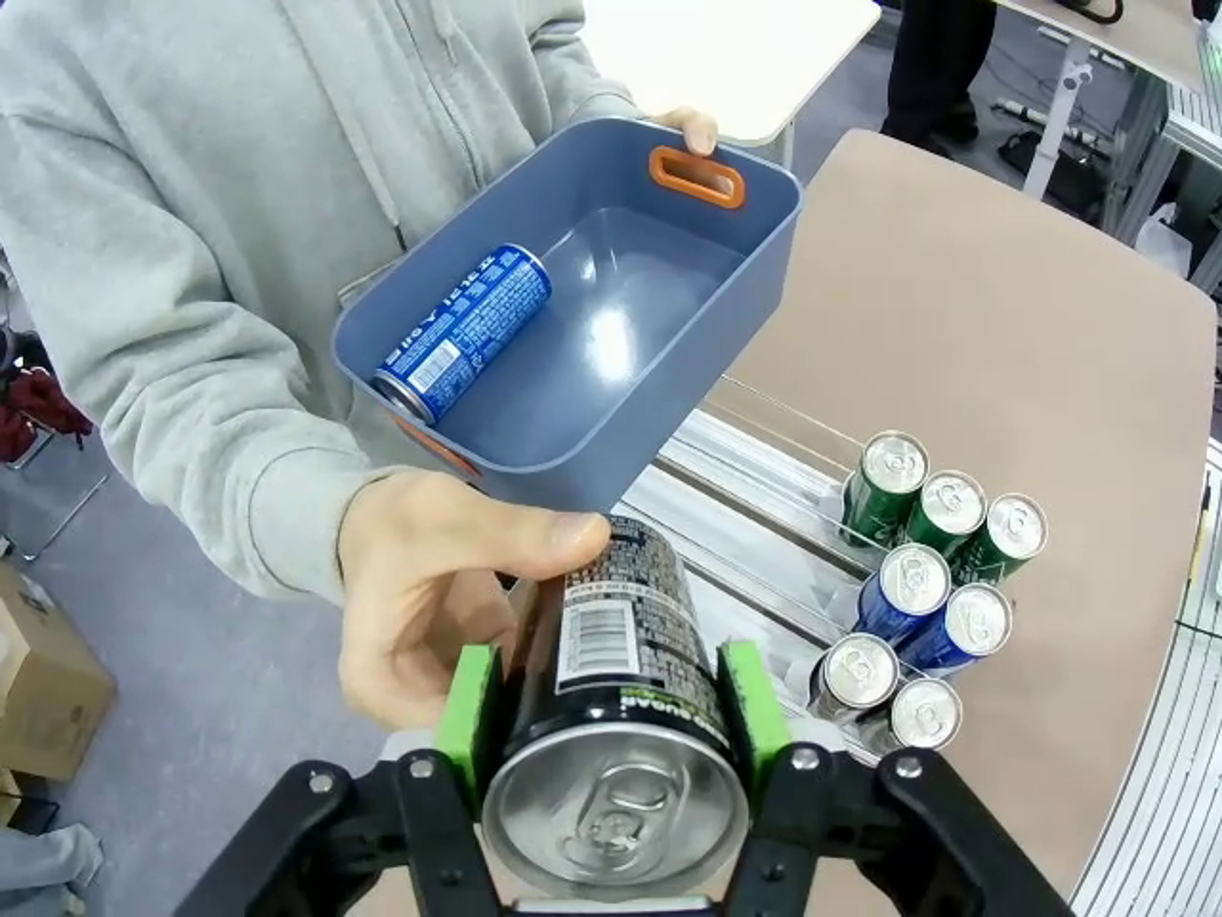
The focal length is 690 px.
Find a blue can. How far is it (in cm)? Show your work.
Position in the image: (434, 363)
Endpoints: (437, 307), (494, 359)
Apparent size = sqrt((494 - 437)**2 + (359 - 307)**2) = 77 px
Real size ~ 5.2 cm
Depth = focal length * real size / apparent size = 690 * 5.2 / 77 = 46.6 cm
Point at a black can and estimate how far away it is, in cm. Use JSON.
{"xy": [617, 801], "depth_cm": 10.7}
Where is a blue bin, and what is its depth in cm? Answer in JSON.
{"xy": [659, 243], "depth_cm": 52.5}
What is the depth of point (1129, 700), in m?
0.49
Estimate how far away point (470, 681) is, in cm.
12.9
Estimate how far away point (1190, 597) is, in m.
0.64
